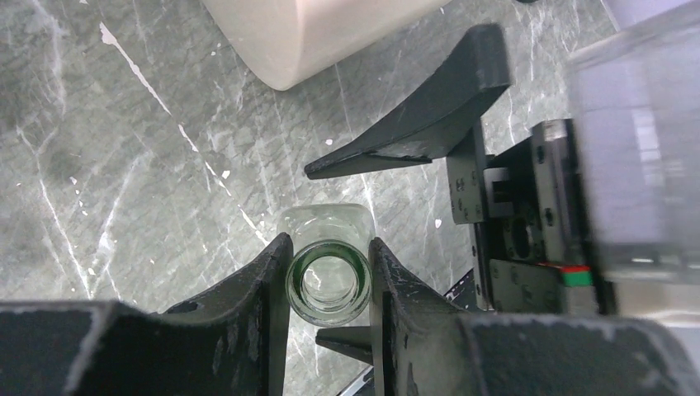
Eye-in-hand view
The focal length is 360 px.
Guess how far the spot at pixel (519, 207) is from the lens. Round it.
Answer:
15 centimetres
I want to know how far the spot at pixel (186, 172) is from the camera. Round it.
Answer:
34 centimetres
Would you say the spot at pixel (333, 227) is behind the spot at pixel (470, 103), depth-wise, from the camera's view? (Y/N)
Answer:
Y
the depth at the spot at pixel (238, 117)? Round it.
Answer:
36 centimetres
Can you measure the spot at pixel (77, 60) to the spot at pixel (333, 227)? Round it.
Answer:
31 centimetres
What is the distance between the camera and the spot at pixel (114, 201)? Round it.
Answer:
32 centimetres
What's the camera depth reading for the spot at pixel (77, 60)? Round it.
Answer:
32 centimetres
